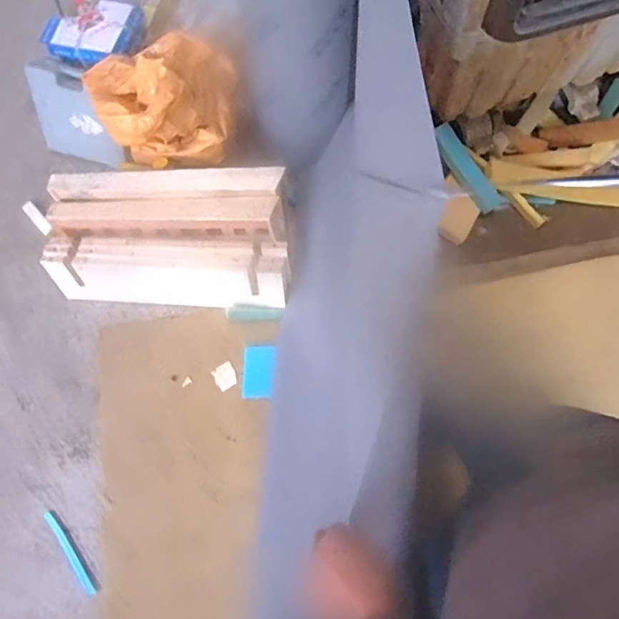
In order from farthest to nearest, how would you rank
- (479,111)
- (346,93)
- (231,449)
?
(479,111), (231,449), (346,93)

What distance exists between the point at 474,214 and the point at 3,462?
1663 millimetres

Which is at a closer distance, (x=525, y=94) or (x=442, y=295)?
(x=442, y=295)

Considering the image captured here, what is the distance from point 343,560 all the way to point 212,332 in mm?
1121

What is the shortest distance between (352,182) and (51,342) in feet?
3.669

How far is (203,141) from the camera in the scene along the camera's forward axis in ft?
4.726

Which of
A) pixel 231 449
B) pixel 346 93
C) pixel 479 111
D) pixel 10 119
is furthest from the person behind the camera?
pixel 10 119

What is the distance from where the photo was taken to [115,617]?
131.8 centimetres

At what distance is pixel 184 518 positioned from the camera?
1.368 metres

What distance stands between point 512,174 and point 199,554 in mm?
1591

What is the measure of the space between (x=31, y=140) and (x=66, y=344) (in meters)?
0.833

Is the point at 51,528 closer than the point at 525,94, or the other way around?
the point at 51,528

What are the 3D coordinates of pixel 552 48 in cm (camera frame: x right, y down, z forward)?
(82.1, -88.2, 154.9)

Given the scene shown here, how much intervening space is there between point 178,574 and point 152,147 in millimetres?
1269

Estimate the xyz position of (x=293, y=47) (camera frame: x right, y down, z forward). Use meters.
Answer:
(-0.043, -0.695, 1.218)

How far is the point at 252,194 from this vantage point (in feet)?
4.502

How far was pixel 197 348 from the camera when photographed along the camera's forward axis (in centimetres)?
154.1

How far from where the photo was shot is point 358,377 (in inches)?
55.72

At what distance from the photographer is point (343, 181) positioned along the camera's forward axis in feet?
4.711

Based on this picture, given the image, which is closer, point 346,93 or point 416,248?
point 346,93

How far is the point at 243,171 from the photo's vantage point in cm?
138.2

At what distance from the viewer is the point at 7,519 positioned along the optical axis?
1376 mm

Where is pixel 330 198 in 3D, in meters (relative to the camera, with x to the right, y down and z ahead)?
(0.067, -0.354, 1.463)
